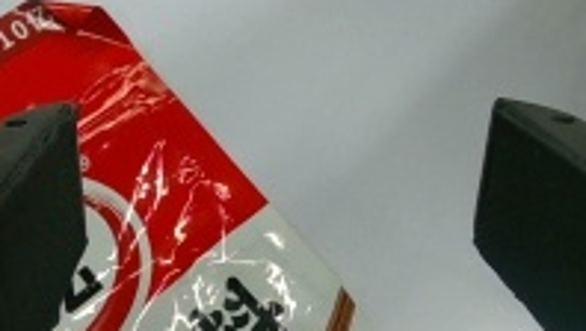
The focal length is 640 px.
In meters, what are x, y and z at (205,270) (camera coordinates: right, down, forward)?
(-0.027, 0.032, 0.194)

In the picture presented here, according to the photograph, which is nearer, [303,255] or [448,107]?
[303,255]

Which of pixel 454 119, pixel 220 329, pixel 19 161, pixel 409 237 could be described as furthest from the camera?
pixel 454 119

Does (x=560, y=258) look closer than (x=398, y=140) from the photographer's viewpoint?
Yes

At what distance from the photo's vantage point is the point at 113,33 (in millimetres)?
208

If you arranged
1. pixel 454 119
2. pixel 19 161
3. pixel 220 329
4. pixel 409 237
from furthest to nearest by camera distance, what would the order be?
1. pixel 454 119
2. pixel 409 237
3. pixel 220 329
4. pixel 19 161

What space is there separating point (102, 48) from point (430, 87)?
11.7 centimetres

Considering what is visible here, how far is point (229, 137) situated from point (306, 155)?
0.088 ft

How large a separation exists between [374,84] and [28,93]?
0.12 meters

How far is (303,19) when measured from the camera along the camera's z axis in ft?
0.79

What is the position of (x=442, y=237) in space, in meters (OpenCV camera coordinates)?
(0.049, 0.024, 0.218)

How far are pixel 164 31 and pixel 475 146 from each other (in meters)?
0.12

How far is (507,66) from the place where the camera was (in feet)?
0.82

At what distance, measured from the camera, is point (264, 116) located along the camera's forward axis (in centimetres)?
22.1

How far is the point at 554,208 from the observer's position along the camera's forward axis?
0.09 meters

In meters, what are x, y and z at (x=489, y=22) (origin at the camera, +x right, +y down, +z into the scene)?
(0.075, -0.055, 0.255)

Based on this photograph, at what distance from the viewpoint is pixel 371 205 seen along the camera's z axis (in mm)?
217

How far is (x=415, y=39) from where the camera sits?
245mm

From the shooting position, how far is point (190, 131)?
0.21 meters

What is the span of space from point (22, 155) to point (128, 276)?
110mm

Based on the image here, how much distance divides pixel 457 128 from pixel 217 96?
8.6cm

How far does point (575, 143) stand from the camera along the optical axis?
0.09 m

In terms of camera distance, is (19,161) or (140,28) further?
(140,28)
